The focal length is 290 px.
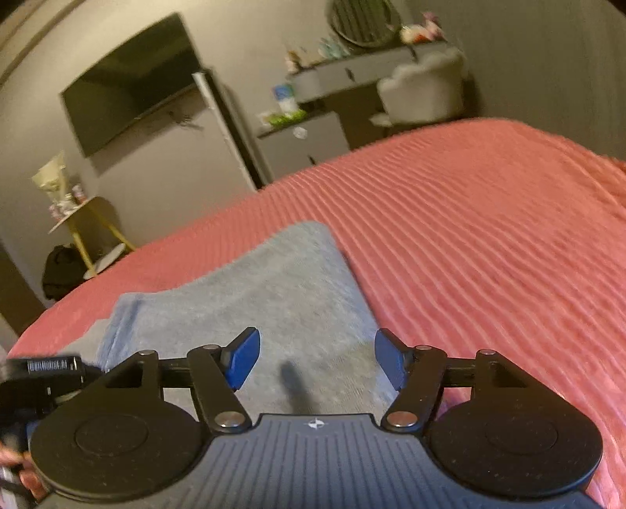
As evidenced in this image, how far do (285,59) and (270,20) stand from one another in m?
0.296

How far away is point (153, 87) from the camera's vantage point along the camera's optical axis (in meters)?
1.349

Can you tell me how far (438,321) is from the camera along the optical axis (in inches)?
7.24

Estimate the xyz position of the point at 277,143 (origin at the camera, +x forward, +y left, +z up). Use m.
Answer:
(1.360, 0.218, 0.606)

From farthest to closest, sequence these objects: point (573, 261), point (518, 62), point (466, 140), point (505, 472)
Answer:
point (518, 62), point (466, 140), point (573, 261), point (505, 472)

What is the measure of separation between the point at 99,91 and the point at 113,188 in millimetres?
721

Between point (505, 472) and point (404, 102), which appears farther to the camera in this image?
point (404, 102)

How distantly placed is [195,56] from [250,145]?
0.711 metres

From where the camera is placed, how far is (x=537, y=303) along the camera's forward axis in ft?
0.521

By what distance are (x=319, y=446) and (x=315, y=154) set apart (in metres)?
1.490

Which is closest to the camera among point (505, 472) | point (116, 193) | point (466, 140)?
point (505, 472)

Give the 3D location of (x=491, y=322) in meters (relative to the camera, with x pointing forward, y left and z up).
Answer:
(0.165, -0.110, -0.036)

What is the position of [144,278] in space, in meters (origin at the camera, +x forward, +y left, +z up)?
(0.435, 0.301, -0.022)

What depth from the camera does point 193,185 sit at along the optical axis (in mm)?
1800

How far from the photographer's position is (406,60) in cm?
120.5

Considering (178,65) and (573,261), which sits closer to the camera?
(573,261)

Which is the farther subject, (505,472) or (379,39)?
(379,39)

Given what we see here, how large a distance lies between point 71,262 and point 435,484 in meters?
2.368

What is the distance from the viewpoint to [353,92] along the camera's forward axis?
4.293 feet

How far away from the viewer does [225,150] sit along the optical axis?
1744mm

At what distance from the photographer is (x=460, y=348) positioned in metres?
0.160

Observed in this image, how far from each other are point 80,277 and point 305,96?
190.9cm

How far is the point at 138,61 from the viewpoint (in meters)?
1.226
